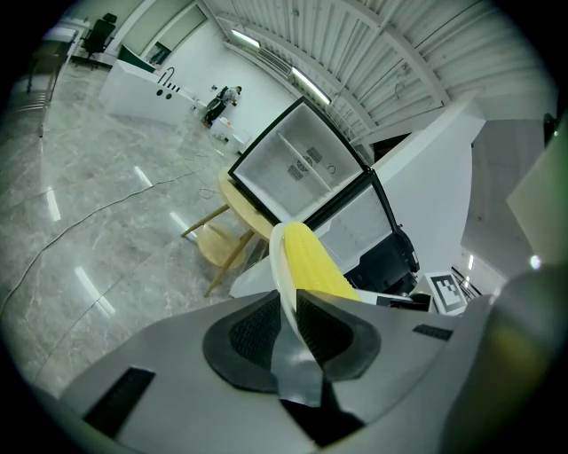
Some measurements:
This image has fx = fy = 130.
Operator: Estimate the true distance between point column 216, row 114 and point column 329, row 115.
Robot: 321.3 cm
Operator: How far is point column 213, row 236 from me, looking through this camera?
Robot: 85.7 cm
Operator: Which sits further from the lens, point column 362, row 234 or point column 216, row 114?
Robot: point column 216, row 114
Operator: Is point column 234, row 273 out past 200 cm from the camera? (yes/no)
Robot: no
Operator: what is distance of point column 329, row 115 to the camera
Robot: 306.0 cm
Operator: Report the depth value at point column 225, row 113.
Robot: 319.0 cm
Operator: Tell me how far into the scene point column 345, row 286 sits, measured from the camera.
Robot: 13.0 cm
